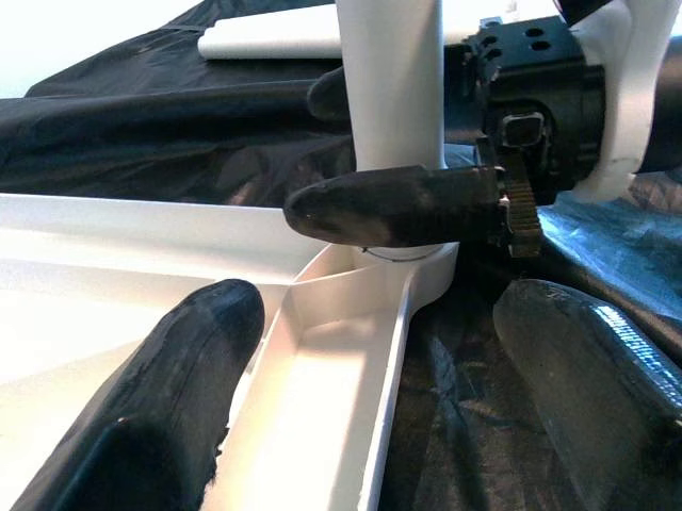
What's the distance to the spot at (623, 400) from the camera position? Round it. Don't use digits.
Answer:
Six centimetres
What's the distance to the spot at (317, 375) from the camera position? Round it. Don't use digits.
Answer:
Seventeen centimetres
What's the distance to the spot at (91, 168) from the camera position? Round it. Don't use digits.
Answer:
Thirty-three centimetres
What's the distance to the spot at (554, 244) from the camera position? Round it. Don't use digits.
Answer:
Nineteen centimetres
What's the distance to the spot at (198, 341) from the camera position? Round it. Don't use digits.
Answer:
Seven centimetres
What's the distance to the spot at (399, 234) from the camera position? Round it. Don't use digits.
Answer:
Thirteen centimetres
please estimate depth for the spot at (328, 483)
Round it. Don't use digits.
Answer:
Fourteen centimetres
